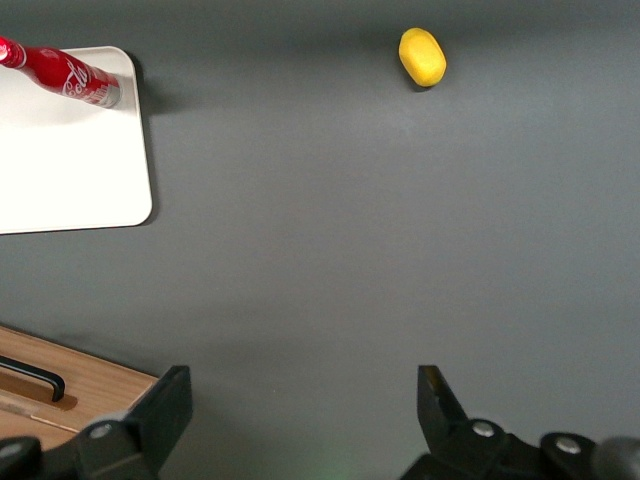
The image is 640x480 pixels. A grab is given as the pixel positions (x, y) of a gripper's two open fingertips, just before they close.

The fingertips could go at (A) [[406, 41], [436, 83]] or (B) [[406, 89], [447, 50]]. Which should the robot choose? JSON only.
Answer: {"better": "B", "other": "finger_hits_object"}

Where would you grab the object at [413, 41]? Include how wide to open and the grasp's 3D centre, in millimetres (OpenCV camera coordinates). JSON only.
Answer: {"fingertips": [[399, 76], [443, 48]], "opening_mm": 75, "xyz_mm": [143, -264, 568]}

